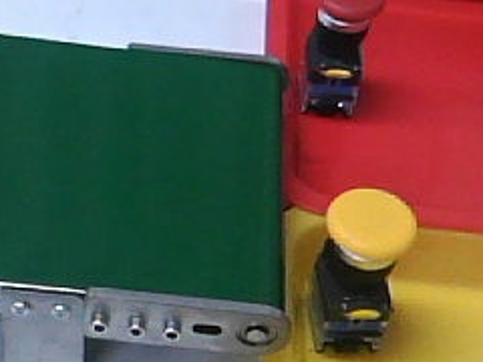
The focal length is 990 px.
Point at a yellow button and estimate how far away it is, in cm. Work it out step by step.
Location: (371, 224)
Opposite edges: (341, 194), (402, 255)
Size in pixels = sqrt((402 - 341)**2 + (255 - 194)**2) = 86 px
True size ~ 3.7 cm
Depth = focal length * true size / size in pixels = 990 * 3.7 / 86 = 42.6 cm
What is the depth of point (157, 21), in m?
0.611
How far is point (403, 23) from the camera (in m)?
0.627
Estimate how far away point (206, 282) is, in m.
0.387
